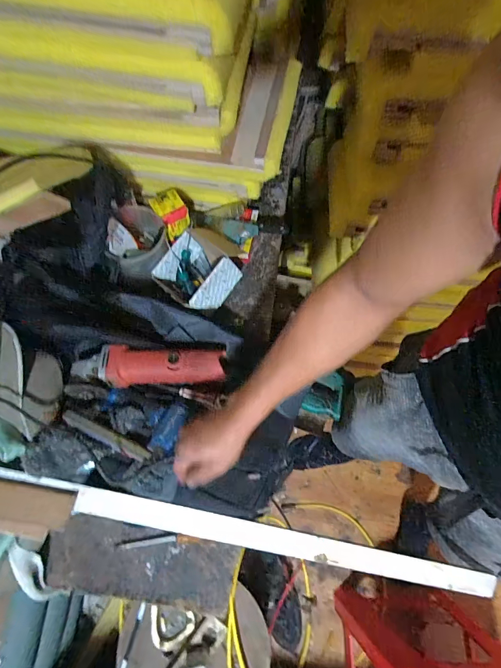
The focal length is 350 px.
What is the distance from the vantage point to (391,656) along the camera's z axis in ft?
2.425

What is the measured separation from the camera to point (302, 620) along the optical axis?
1060mm

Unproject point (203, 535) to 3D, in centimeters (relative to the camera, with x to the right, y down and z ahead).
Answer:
(-7.5, 32.5, 57.0)

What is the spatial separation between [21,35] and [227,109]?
0.322 meters

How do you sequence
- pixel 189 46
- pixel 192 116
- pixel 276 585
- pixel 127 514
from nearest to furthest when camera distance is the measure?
pixel 189 46 < pixel 127 514 < pixel 192 116 < pixel 276 585

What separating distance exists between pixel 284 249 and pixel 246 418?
874 millimetres

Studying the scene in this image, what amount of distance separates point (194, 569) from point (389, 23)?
0.867m

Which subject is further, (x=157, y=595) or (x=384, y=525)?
(x=384, y=525)

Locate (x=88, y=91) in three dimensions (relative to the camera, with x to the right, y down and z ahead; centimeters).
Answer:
(-27.6, -41.4, 60.3)

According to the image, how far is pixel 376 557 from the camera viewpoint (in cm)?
59.1

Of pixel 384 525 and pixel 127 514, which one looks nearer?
pixel 127 514

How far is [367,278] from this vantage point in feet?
1.106

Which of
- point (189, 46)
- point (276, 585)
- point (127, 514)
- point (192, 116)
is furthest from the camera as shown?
point (276, 585)

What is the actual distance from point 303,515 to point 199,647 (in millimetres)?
469

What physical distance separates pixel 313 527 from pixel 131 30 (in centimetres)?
128.7

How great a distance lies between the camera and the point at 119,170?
2.561 feet

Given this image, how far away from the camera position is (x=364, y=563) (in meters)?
0.588

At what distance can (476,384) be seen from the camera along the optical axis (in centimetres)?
33.2

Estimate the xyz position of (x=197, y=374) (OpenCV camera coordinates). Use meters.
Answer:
(-0.092, 0.070, 0.610)

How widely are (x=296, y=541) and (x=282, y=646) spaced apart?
2.314ft

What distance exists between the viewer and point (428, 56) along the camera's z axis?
0.503 metres

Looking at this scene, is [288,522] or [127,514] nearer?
[127,514]

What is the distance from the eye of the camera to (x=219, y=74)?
555 millimetres
